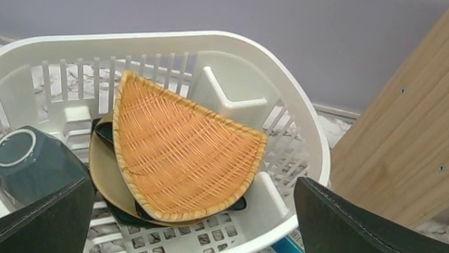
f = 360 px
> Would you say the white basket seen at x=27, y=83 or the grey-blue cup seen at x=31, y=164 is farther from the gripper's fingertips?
the white basket
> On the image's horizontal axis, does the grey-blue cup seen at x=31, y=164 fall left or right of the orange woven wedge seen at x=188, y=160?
left
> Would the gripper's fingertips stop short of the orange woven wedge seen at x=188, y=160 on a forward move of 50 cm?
no
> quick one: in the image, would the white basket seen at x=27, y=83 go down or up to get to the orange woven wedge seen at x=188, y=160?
down
